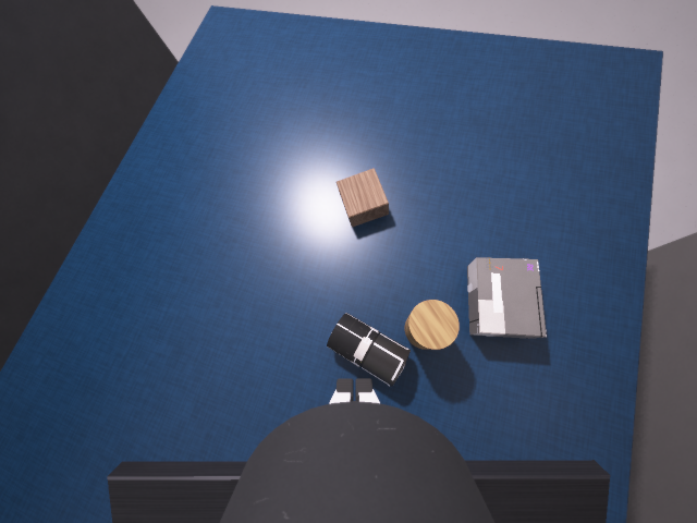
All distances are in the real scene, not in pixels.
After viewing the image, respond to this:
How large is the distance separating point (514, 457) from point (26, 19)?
2.298 feet

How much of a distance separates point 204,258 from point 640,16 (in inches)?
66.17

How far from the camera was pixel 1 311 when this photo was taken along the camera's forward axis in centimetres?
41.4

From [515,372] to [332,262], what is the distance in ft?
0.598

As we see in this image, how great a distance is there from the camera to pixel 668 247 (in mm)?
616

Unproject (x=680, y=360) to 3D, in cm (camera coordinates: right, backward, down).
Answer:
(59.0, -52.6, 17.5)

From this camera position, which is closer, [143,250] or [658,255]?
[143,250]

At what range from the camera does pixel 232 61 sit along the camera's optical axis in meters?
0.383

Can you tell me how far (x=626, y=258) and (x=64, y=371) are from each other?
532 millimetres

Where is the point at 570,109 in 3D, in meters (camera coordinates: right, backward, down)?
(0.226, -0.302, -0.155)

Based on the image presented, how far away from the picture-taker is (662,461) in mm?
507

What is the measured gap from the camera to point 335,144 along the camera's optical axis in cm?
32.6

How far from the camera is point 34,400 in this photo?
287mm

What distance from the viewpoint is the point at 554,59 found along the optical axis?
321mm

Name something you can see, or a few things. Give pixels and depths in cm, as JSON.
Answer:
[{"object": "battery", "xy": [368, 349], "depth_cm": 22.9}, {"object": "box", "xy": [505, 298], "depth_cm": 22.8}, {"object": "block", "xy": [363, 197], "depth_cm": 27.6}, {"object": "cylinder", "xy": [431, 325], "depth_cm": 20.5}]

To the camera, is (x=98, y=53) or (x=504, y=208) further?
(x=98, y=53)

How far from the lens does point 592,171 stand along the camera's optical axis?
11.02 inches

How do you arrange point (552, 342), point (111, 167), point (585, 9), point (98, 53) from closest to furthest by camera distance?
1. point (552, 342)
2. point (98, 53)
3. point (111, 167)
4. point (585, 9)
